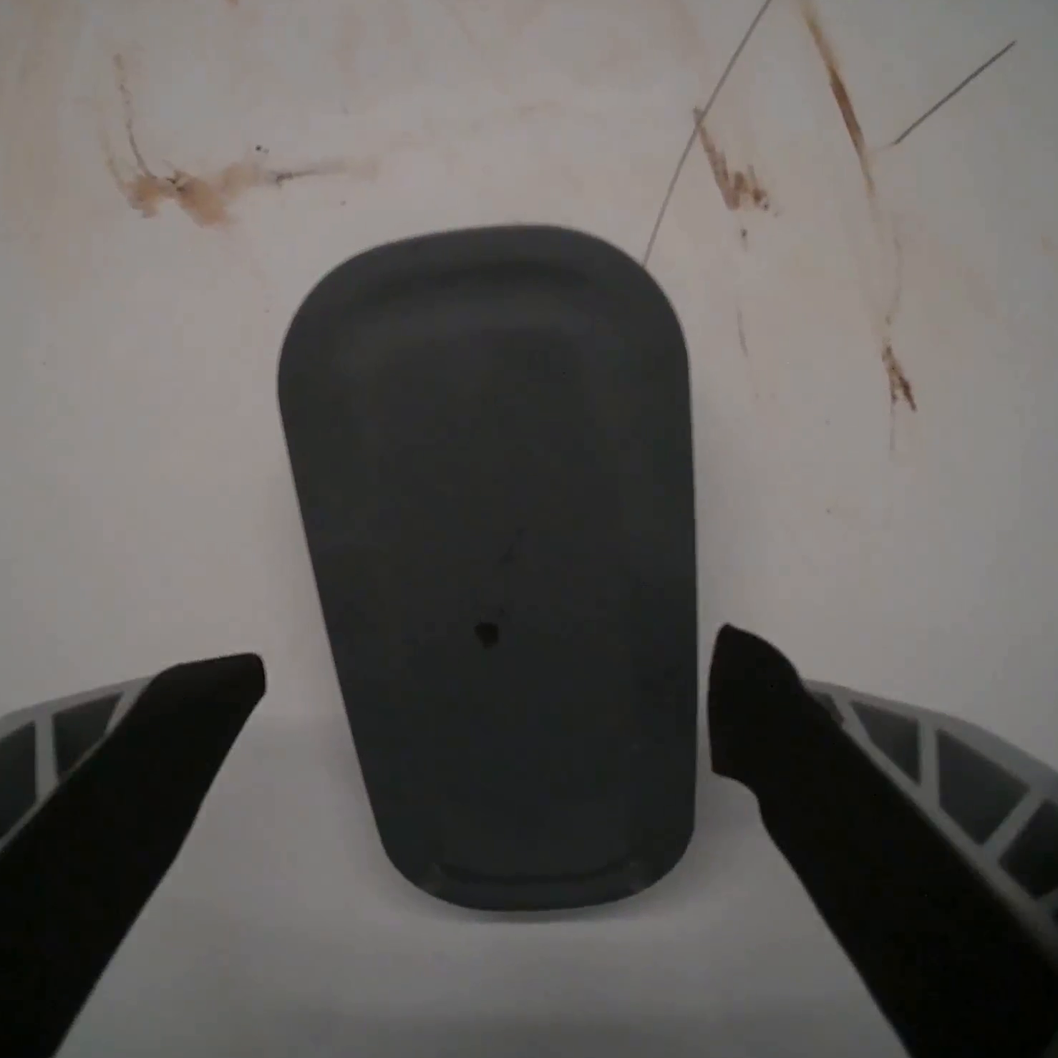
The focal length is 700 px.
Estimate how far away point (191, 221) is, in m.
0.111
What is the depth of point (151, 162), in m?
0.109
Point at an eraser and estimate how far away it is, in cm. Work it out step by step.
Location: (494, 568)
Edges: (317, 587), (695, 553)
Apparent size = sqrt((695 - 317)^2 + (587 - 553)^2) = 380 px
True size: about 5.9 cm
Depth = focal length * true size / apparent size = 700 * 5.9 / 380 = 10.9 cm
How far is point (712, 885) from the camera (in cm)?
15.7
